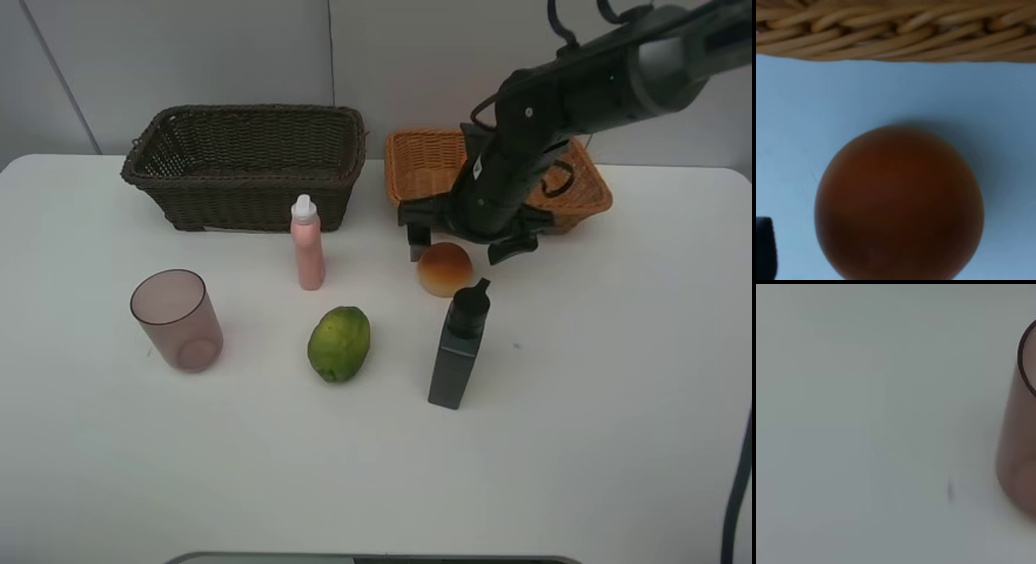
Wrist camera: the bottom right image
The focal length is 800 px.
[INFO] further back: the spot at pixel (897, 317) or the spot at pixel (908, 499): the spot at pixel (897, 317)
[INFO] lens-to-spot at pixel (768, 470) distance: 0.420 m
[INFO] depth to the spot at pixel (946, 457): 0.430 m
[INFO] the spot at pixel (771, 308)–the spot at pixel (908, 499) distance: 0.155 m
[INFO] front-most of the spot at pixel (1027, 466), the spot at pixel (955, 296): the spot at pixel (1027, 466)
[INFO] the spot at pixel (1027, 466) ↔ the spot at pixel (955, 296) distance: 0.162 m
